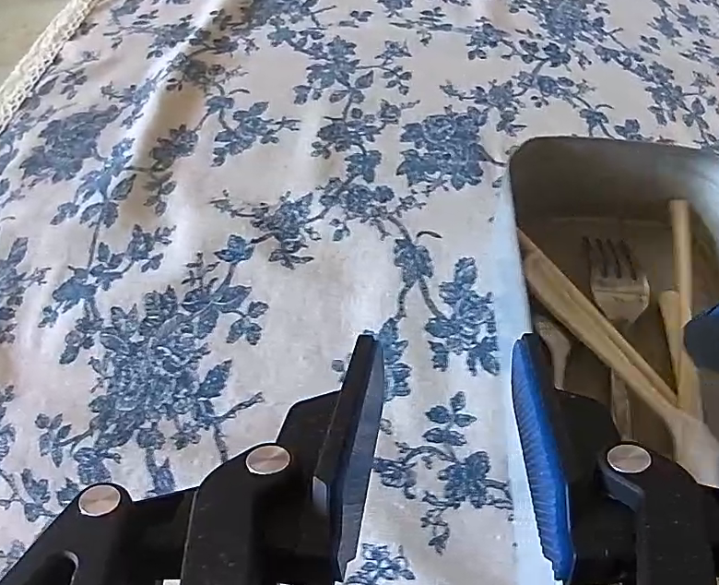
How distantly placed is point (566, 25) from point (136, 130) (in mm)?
323

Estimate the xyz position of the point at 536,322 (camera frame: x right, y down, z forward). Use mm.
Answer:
(71, 13, 223)

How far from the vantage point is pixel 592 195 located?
0.253 metres

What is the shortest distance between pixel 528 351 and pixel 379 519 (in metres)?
0.111

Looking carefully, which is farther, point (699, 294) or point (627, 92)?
point (627, 92)

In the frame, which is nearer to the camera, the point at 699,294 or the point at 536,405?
the point at 536,405

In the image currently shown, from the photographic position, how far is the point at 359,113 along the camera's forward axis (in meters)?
0.321

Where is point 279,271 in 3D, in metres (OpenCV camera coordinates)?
(-0.036, -0.009, 0.258)

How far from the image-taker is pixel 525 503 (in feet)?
0.627

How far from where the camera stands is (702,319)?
15.9 centimetres

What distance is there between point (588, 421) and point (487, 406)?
0.426 ft

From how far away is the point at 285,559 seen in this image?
0.075 m

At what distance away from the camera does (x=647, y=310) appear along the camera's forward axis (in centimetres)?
23.8

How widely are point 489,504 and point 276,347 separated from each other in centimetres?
10.6

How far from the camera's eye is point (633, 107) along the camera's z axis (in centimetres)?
32.5

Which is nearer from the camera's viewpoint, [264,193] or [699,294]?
[699,294]

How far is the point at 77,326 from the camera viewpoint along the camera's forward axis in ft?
0.793

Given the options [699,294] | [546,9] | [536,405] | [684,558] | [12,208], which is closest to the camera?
[684,558]

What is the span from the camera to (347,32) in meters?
0.366

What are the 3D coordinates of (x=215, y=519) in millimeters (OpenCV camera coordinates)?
(-21, 32, 74)

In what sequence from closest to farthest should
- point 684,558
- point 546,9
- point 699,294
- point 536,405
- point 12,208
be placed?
point 684,558
point 536,405
point 699,294
point 12,208
point 546,9

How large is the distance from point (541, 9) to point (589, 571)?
43.6cm

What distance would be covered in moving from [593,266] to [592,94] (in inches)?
6.16
